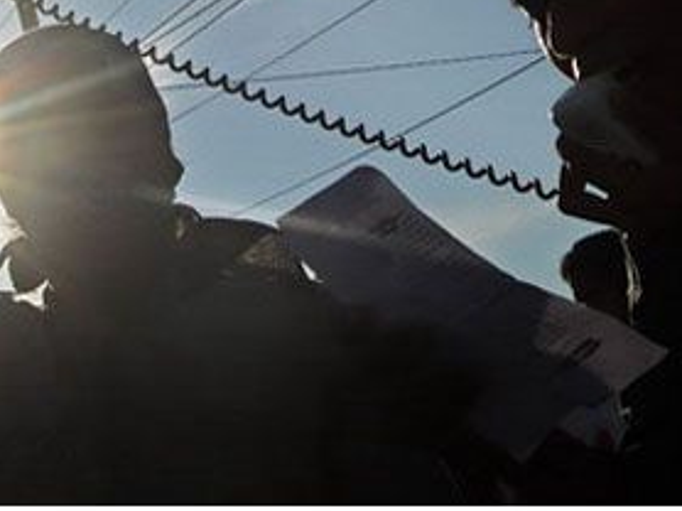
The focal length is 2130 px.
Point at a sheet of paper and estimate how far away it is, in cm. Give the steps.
Location: (464, 310)
Edge pixels: (298, 207), (607, 399)
Apparent span = sqrt((607 - 298)^2 + (399 - 207)^2) = 364 px
Real span: about 31.5 cm
Distance = focal length * real span / apparent span = 2130 * 31.5 / 364 = 184.3 cm
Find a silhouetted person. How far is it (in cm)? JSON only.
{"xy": [101, 241], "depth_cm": 179.9}
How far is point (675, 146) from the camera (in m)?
1.881
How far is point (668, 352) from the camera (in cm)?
194.9
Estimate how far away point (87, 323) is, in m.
1.788
